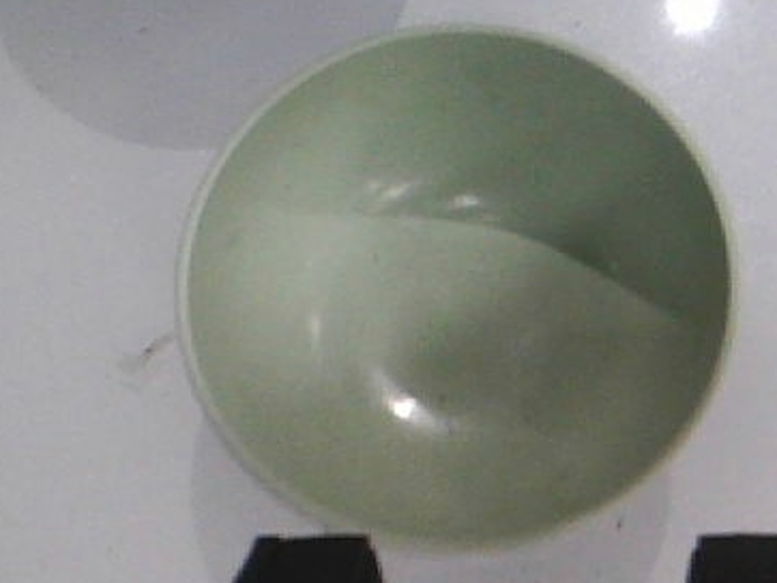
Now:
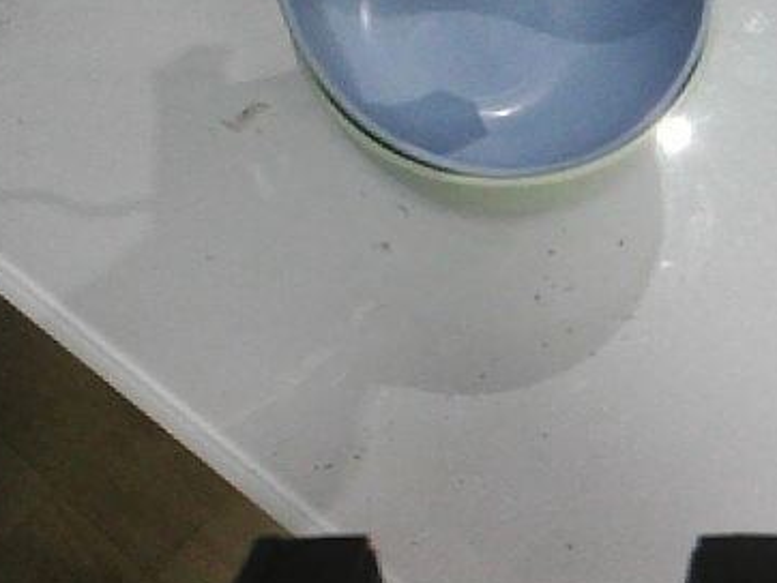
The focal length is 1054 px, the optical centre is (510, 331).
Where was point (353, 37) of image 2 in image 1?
[262, 283]
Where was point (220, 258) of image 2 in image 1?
[115, 548]
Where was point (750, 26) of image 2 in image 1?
[771, 205]
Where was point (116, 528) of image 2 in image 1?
hidden
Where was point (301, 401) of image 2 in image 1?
out of view
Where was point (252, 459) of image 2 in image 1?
out of view
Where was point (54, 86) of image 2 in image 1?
out of view
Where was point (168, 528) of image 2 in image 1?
hidden
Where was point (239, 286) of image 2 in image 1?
out of view
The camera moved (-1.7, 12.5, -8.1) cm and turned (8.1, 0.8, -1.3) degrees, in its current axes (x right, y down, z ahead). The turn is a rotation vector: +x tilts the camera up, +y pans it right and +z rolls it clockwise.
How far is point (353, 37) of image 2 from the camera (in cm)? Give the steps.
In image 1: (262, 283)
Lens distortion: small
Corrected for the turn = (262, 283) rotated by (-8.1, -0.8, 1.3) degrees = (245, 427)
Disparity in y = 427 - 37 = 390 px
Pixels from centre = 427 - 331 = 96 px
Depth = (focal length * move down - pixels from centre * move ahead) / disparity = (1054 * 12.5 - 96 * (-8.1)) / 390 = (13175 - (-777.6)) / 390 = 13952.6 / 390 = 35.8 cm
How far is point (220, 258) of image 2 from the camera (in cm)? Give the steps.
In image 1: (115, 548)
Lens distortion: small
Corrected for the turn = (115, 548) rotated by (-8.1, -0.8, 1.3) degrees = (75, 701)
Disparity in y = 701 - 258 = 443 px
Pixels from centre = 701 - 331 = 370 px
Depth = (focal length * move down - pixels from centre * move ahead) / disparity = (1054 * 12.5 - 370 * (-8.1)) / 443 = (13175 - (-2997)) / 443 = 16172 / 443 = 36.5 cm
